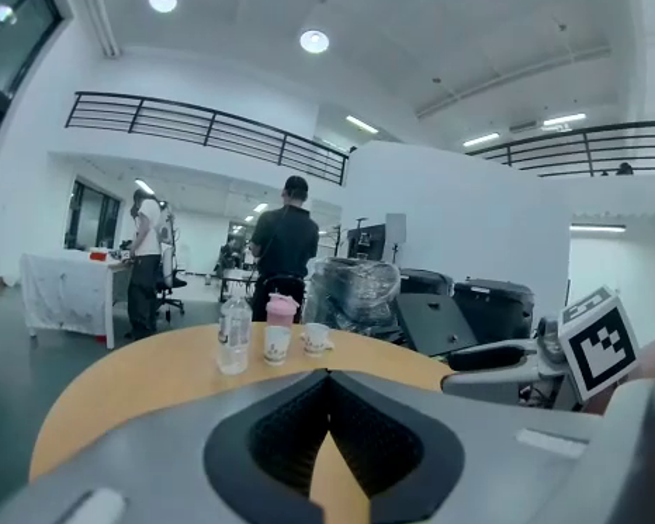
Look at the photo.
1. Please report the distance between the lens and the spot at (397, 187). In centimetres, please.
about 330.1 cm
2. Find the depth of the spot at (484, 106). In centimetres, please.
about 457.6 cm
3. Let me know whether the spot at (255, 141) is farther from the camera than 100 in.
yep
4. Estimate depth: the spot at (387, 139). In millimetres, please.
about 5915 mm
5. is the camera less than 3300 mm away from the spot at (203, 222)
nope
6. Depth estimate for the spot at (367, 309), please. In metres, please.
about 1.426 m
